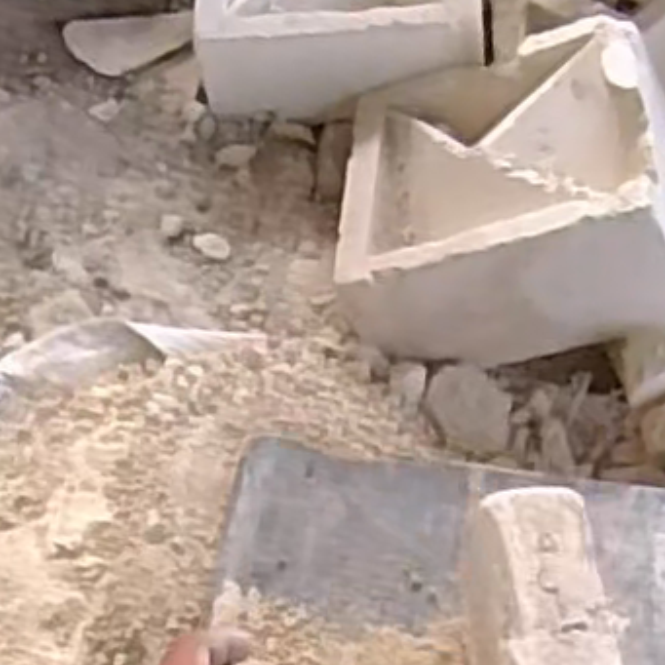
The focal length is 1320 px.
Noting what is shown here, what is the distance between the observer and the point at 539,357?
83.7 cm

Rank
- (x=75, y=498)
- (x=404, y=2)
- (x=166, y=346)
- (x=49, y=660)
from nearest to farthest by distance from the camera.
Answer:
(x=49, y=660), (x=75, y=498), (x=166, y=346), (x=404, y=2)

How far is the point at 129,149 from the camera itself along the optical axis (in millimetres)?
952

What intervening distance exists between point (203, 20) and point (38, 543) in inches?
15.19

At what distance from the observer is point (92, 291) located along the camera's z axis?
86.2 centimetres

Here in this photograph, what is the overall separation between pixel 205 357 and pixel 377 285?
0.116 m

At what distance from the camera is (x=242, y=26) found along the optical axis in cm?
90.2

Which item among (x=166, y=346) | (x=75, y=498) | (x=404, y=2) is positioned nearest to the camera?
(x=75, y=498)

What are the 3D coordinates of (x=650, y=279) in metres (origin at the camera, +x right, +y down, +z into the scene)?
(0.183, -0.030, 0.757)

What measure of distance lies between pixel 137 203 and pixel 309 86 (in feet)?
0.480

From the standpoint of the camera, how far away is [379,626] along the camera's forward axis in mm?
685

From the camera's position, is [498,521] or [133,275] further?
[133,275]

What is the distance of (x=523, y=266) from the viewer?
2.521 ft

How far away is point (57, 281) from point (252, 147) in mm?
183

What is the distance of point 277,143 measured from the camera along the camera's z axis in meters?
0.961

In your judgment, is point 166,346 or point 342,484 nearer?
point 342,484

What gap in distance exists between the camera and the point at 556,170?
2.640 feet

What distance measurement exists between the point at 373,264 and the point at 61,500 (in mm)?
228

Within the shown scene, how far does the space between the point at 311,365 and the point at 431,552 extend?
16.2cm

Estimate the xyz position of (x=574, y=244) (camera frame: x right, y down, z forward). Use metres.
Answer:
(0.138, -0.050, 0.752)

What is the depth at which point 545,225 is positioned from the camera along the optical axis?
752 mm

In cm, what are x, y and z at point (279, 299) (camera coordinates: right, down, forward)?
(-3.5, -2.2, 87.0)

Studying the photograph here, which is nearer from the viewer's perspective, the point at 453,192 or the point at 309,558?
the point at 309,558
